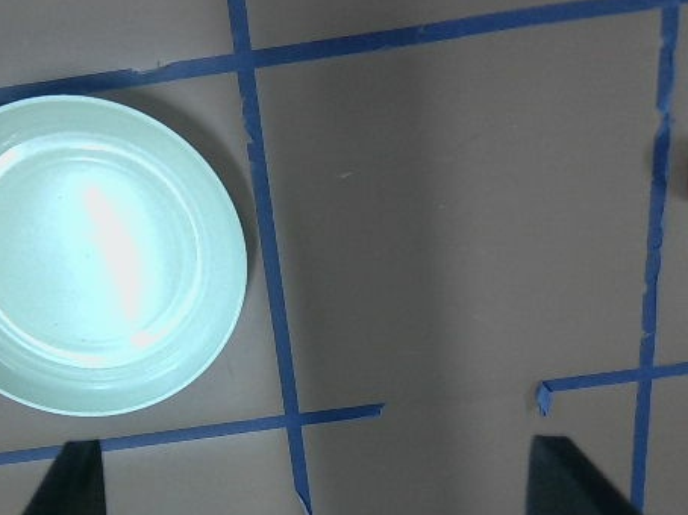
- Does the plate at column 78, row 268 lie closer than 530 mm to the tips of the claw? (Y/N)
- Y.
